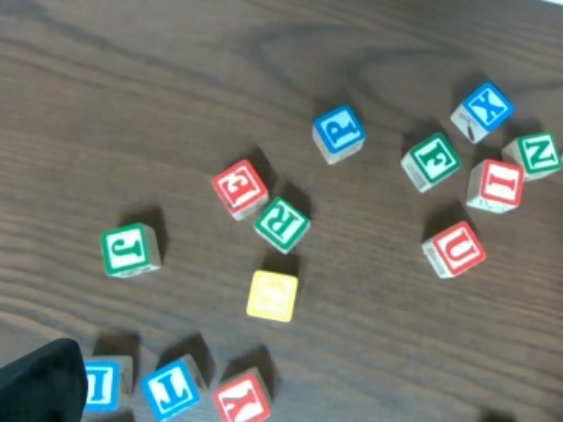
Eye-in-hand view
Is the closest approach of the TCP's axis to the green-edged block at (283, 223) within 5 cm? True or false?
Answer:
false
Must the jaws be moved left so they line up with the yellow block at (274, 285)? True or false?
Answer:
true
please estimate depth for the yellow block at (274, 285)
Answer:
roughly 33.5 cm
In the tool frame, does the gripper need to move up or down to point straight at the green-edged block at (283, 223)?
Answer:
down
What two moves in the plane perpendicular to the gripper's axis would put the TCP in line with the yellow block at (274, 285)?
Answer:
left 3.3 cm, then down 13.0 cm
